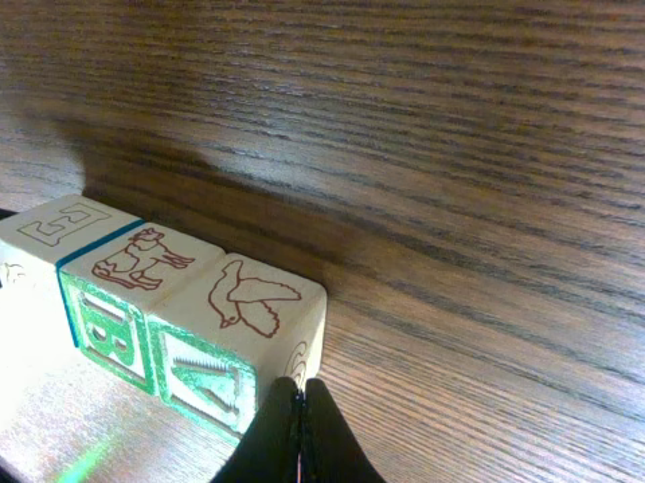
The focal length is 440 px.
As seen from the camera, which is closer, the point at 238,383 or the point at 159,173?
the point at 238,383

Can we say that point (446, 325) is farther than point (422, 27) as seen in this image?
Yes

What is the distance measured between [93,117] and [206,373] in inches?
3.20

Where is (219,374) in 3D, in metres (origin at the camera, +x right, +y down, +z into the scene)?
(-0.021, 0.028, 0.090)

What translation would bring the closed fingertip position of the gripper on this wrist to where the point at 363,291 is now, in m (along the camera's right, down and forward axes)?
(0.015, -0.023, 0.008)

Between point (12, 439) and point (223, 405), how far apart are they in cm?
31.3

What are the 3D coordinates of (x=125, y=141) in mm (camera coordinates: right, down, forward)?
(-55, -28, 119)

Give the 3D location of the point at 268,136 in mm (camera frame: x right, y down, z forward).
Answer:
(-12, -24, 97)

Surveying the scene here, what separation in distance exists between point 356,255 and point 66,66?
0.097 meters

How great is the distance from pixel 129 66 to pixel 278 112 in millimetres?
45

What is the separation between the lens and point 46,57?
11.9 centimetres

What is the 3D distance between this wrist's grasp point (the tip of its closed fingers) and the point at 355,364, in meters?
0.024

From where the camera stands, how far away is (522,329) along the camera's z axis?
89mm

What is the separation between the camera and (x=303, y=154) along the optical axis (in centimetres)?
9.5

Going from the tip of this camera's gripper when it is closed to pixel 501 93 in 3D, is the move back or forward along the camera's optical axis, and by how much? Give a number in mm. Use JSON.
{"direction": "back", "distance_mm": 21}

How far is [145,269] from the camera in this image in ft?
0.346

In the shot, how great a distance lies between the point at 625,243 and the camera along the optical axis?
75mm

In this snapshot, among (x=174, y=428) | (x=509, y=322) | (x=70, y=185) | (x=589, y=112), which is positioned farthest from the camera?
(x=174, y=428)

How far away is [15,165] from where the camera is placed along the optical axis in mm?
150

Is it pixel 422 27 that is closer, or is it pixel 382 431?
pixel 422 27

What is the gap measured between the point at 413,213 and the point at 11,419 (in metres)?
0.328

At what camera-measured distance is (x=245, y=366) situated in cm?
8.5

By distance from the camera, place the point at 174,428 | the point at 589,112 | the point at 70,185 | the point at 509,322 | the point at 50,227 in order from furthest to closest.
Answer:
1. the point at 174,428
2. the point at 70,185
3. the point at 50,227
4. the point at 509,322
5. the point at 589,112

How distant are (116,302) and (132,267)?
0.038ft

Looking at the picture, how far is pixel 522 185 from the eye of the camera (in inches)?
3.08

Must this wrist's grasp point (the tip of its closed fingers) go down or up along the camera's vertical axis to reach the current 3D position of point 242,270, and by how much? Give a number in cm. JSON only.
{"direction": "up", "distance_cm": 2.7}

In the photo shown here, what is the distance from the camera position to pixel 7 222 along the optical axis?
0.389 feet
